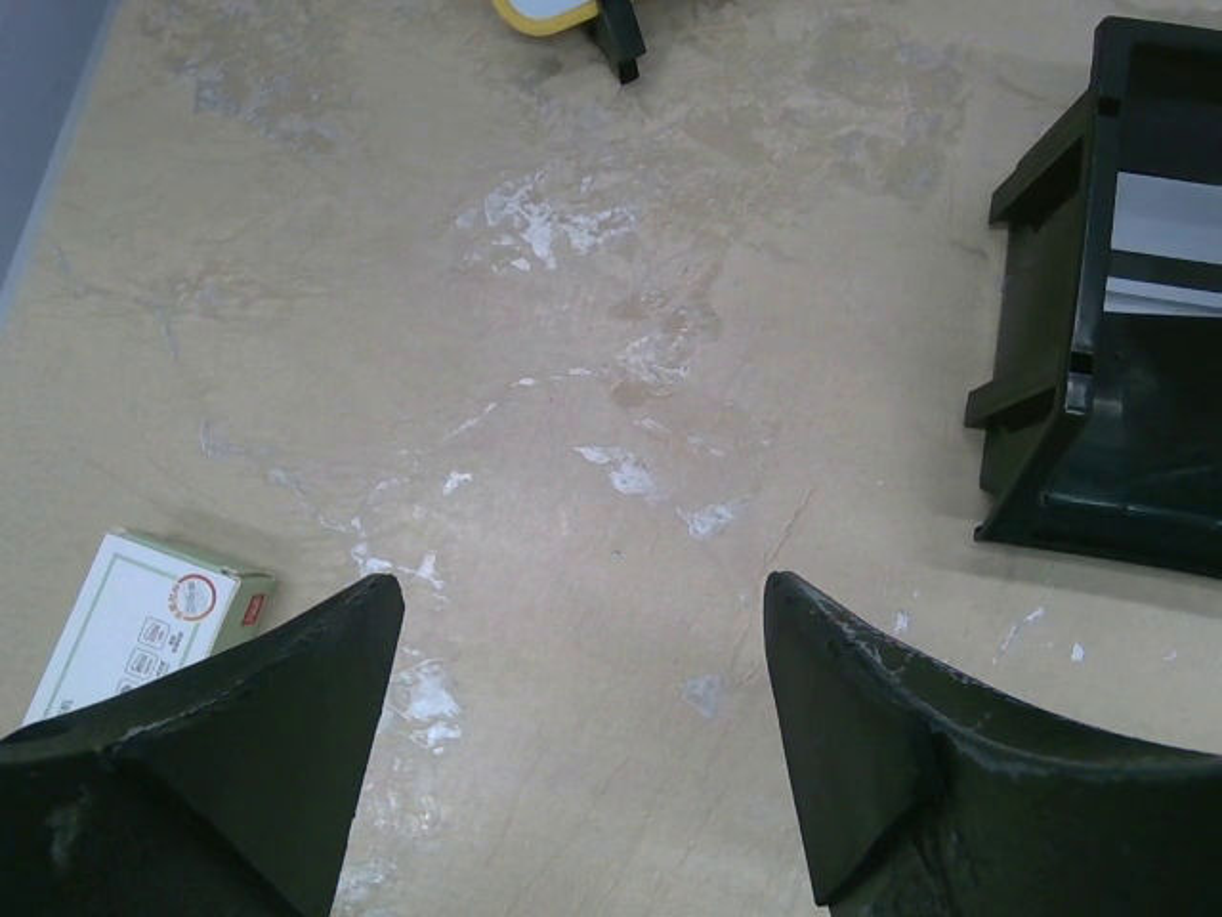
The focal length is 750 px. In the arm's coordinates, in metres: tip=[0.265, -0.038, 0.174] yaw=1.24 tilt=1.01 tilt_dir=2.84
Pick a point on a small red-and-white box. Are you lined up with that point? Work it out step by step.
Small red-and-white box: at (144, 621)
Going straight down, the gripper lands at: (612, 593)
Error right in the image ≈ -0.173 m
Error up in the image ≈ -0.011 m
Image right, in the arm's axes = (cos(yaw), sin(yaw)) = (cos(1.24), sin(1.24)) = (0.325, 0.946)
Image up, in the arm's axes = (-sin(yaw), cos(yaw)) = (-0.946, 0.325)
Move = error right * image right + error up * image up = -0.173 * (0.325, 0.946) + (-0.011) * (-0.946, 0.325) = (-0.046, -0.167) m
Target = tip + move = (0.265, -0.038) + (-0.046, -0.167) = (0.219, -0.205) m
Length of the move = sqrt((-0.046)^2 + (-0.167)^2) = 0.173 m
Lined up (within 0.02 m)? 0.173 >= 0.02, so no
